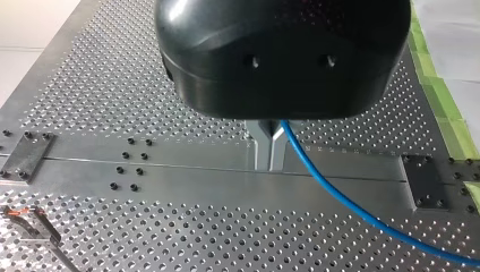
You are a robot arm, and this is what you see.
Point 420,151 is 0.0 cm above the tabletop.
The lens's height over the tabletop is 44.0 cm.
